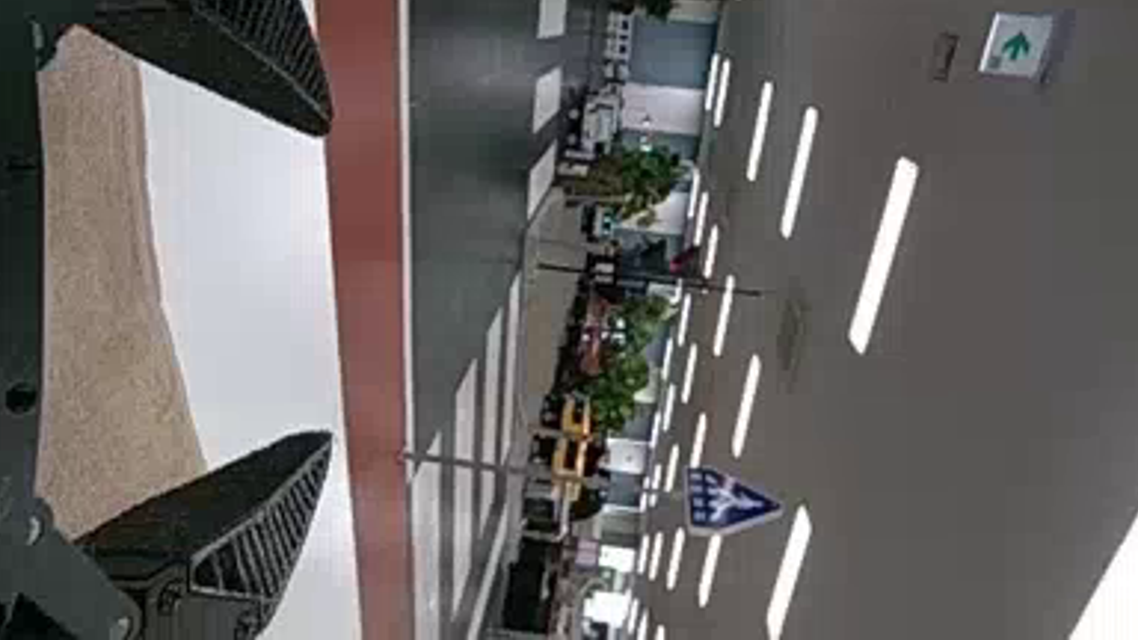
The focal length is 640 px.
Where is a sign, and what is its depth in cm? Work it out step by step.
Position in the image: (730, 508)
Edge pixels: (686, 502), (777, 502)
Size in the image = 777 - 686 = 91 px
Actual size ≈ 47.4 cm
Distance from the camera = focal length * actual size / size in the image = 640 * 47.4 / 91 = 333.4 cm
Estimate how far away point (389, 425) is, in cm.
341.9
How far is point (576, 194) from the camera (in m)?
8.805
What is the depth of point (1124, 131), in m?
2.162
